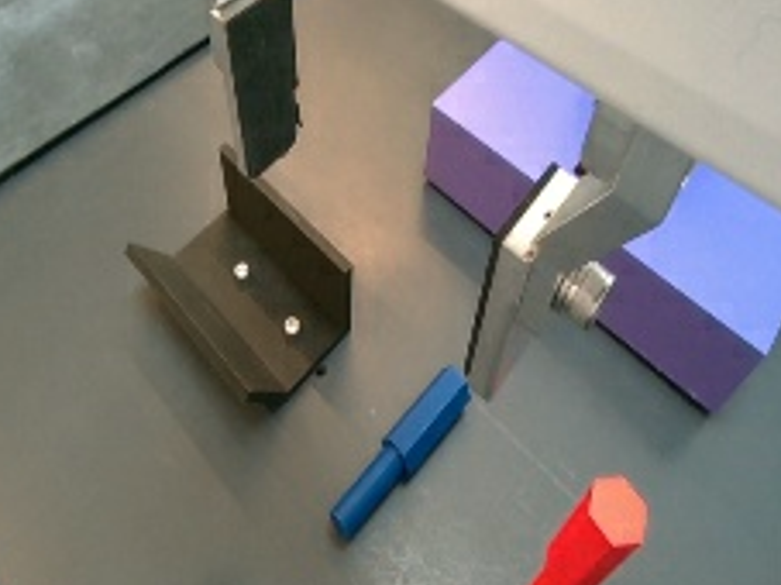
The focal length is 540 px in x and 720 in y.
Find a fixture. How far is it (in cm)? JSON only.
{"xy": [252, 290], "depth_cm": 36.5}
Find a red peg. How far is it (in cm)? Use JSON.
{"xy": [583, 555], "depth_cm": 21.2}
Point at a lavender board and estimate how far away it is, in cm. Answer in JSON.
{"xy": [500, 125], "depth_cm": 36.6}
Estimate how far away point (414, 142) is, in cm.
44.0
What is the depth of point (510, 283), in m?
0.109
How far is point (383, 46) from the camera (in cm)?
49.7
